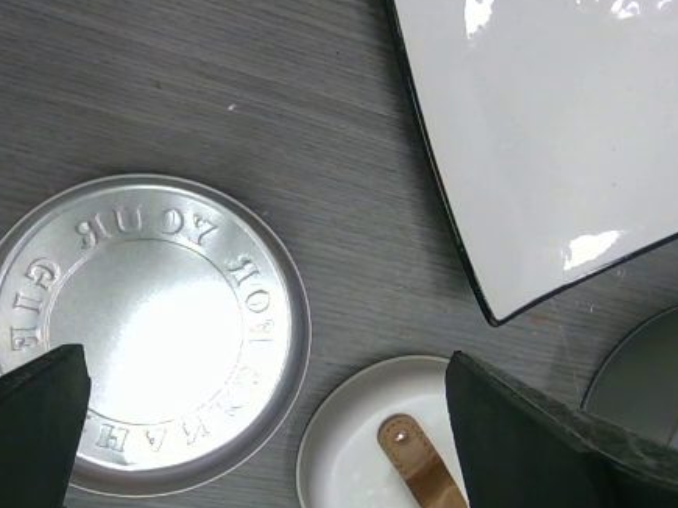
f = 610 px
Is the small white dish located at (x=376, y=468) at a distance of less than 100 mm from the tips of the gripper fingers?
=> no
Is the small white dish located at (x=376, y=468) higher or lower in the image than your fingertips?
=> lower
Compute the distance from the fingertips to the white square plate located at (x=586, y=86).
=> 212 mm
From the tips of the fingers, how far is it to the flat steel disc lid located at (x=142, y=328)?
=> 123 mm
